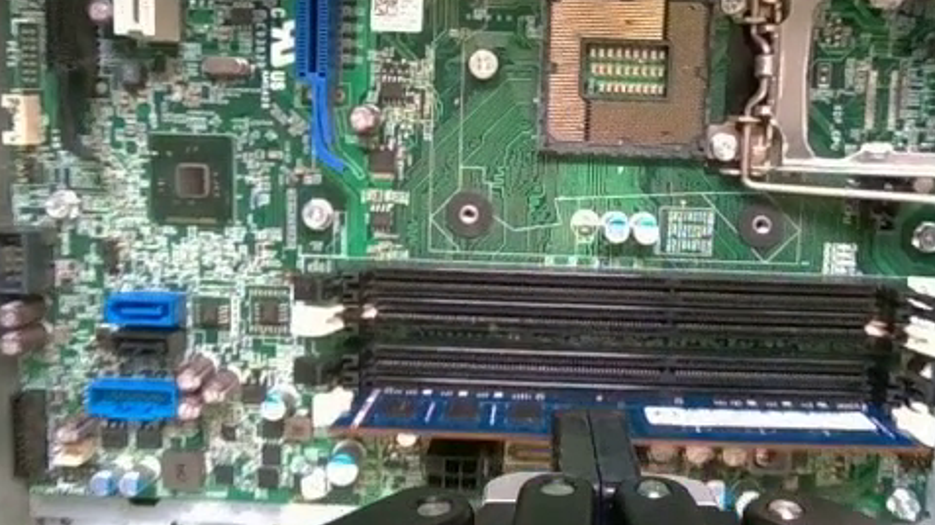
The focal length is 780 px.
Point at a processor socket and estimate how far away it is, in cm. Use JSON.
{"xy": [630, 67], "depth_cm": 19.3}
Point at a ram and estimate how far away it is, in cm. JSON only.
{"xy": [767, 418], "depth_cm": 18.5}
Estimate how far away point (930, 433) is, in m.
0.185
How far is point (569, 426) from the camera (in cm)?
16.0
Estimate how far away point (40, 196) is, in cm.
19.9
